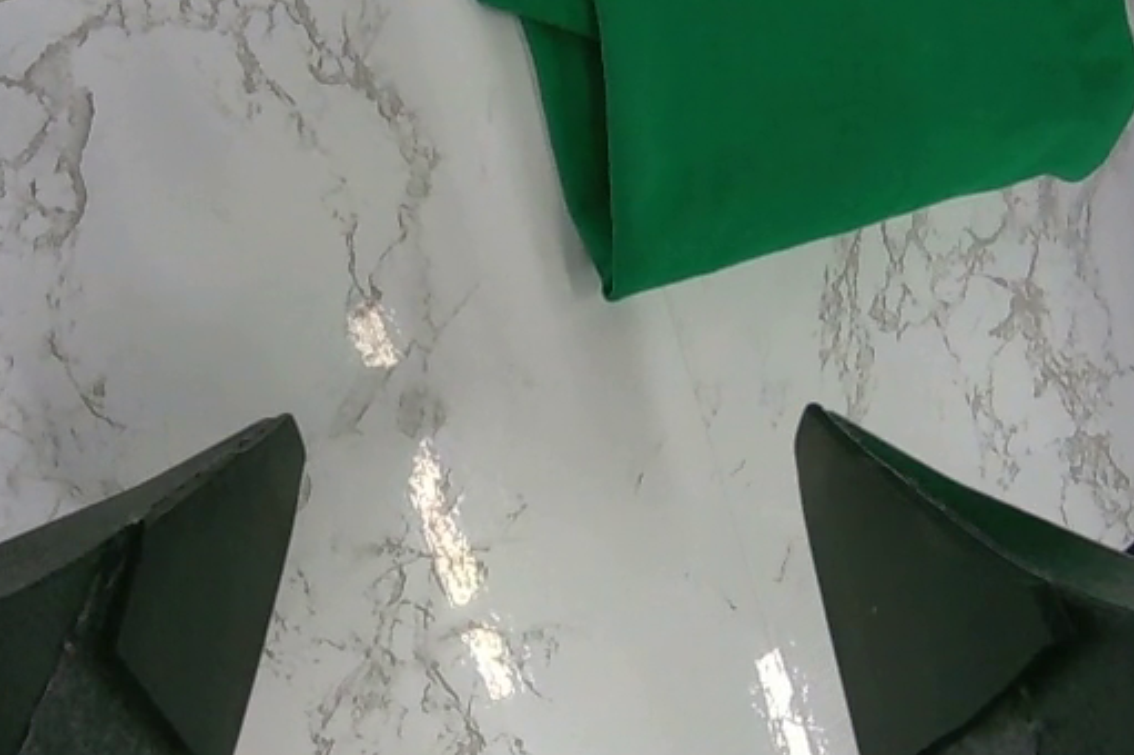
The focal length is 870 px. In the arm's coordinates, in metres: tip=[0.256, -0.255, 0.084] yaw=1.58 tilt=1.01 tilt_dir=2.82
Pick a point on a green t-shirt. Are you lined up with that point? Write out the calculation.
Green t-shirt: at (815, 16)
Going straight down, the gripper lands at: (412, 419)
Gap right in the picture ≈ 0.099 m
Gap up in the picture ≈ 0.106 m
Picture right, in the arm's axes = (cos(yaw), sin(yaw)) = (cos(1.58), sin(1.58)) = (-0.009, 1.000)
Picture up, in the arm's axes = (-sin(yaw), cos(yaw)) = (-1.000, -0.009)
Move = gap right × picture right + gap up × picture up = 0.099 × (-0.009, 1.000) + 0.106 × (-1.000, -0.009) = (-0.107, 0.098) m
Goal = tip + move = (0.256, -0.255) + (-0.107, 0.098) = (0.149, -0.157) m
Length of the move = √((-0.107)² + 0.098²) = 0.145 m
Lined up (within 0.02 m)? 0.145 ≥ 0.02, so no
